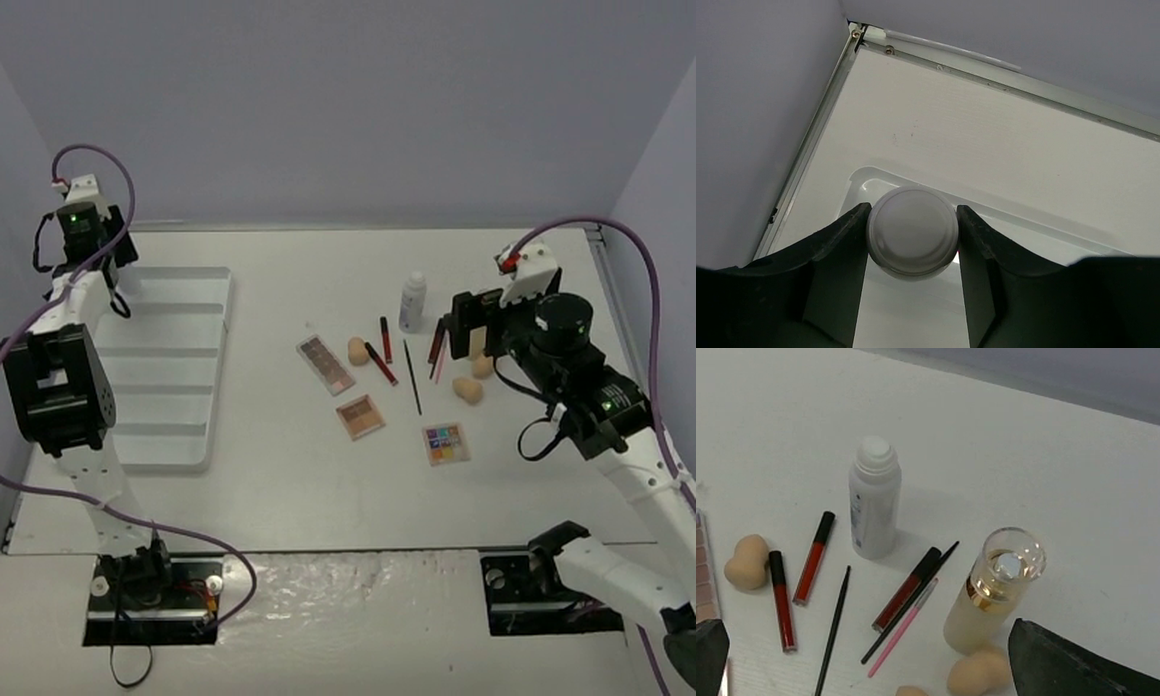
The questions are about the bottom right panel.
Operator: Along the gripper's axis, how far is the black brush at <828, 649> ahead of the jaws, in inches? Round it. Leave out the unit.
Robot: 6
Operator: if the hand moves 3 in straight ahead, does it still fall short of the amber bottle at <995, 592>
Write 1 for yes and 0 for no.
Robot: 1
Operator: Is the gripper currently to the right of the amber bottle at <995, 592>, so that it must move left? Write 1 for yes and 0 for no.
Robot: 0
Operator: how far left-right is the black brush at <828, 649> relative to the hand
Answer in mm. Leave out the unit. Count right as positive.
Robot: -35
